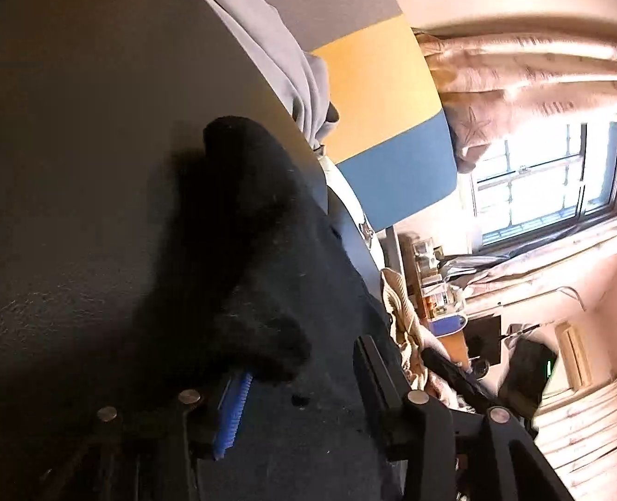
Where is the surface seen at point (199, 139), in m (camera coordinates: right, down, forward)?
(-0.073, -0.076, 0.173)

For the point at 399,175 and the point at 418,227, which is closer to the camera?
the point at 399,175

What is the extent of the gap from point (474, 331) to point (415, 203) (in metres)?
1.857

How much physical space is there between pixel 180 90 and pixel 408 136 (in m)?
0.903

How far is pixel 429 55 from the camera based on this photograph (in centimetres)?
82.1

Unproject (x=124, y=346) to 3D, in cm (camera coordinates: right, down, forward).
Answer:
(-7.2, 3.7, 9.0)

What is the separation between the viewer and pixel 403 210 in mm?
1111

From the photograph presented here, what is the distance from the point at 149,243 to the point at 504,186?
1891 millimetres

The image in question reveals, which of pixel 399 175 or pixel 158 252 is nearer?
pixel 158 252

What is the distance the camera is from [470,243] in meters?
1.661

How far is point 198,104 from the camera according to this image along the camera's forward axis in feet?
0.593

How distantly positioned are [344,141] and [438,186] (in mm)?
459

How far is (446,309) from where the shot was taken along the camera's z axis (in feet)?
5.143

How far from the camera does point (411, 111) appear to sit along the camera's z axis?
84.2 cm

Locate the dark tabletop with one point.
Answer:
(55,151)

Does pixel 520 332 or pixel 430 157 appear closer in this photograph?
pixel 430 157

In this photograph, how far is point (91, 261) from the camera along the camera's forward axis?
8.9 cm

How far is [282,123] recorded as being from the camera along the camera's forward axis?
1.064 feet
